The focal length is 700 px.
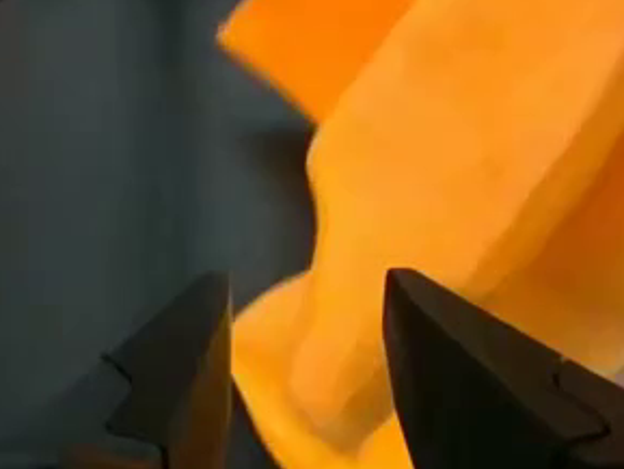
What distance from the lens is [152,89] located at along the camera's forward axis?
31.2 cm

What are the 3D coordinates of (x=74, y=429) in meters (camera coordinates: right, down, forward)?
(-0.020, 0.016, 0.058)

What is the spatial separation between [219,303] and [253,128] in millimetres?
225

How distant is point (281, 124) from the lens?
1.021 ft

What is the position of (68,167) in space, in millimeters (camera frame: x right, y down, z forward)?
(-104, -28, 288)

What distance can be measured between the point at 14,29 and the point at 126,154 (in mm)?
94

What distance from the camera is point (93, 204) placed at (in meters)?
0.28

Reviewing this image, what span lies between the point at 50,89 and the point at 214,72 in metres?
0.08

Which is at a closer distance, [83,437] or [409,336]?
[83,437]

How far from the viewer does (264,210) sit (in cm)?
29.0

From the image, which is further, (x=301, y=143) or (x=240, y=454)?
(x=301, y=143)

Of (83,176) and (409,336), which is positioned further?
(83,176)

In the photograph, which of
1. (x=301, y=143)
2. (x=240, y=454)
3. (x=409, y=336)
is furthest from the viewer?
(x=301, y=143)

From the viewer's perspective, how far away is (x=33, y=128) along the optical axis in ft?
0.97

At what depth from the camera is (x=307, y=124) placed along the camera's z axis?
313 millimetres

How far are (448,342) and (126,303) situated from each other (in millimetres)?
201

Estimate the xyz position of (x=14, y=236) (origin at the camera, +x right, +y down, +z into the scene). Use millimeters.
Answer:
(-120, 1, 270)

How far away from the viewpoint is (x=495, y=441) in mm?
73

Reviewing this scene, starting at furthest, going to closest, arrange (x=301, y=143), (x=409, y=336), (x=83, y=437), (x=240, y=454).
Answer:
(x=301, y=143) → (x=240, y=454) → (x=409, y=336) → (x=83, y=437)

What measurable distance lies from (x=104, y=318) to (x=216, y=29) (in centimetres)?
15.4

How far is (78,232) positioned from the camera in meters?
0.27

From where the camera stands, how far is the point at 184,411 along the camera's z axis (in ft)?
0.21

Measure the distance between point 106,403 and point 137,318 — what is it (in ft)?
0.67
